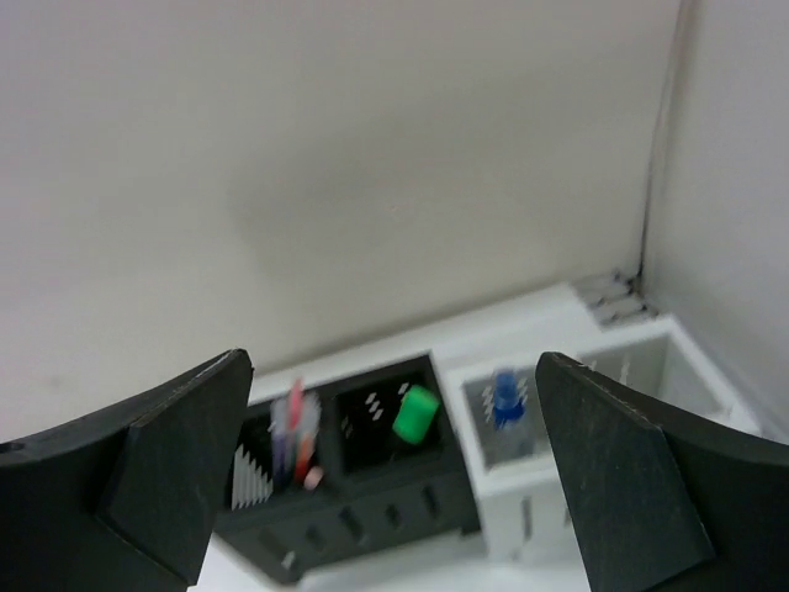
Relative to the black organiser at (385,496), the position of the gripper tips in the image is higher.
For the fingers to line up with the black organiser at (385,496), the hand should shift 4 mm to the left.
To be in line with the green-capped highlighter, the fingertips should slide 22 mm to the right.
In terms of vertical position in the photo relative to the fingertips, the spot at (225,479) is further down.
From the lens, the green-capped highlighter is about 362 mm away.
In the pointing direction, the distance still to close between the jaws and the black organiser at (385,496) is 34 mm.
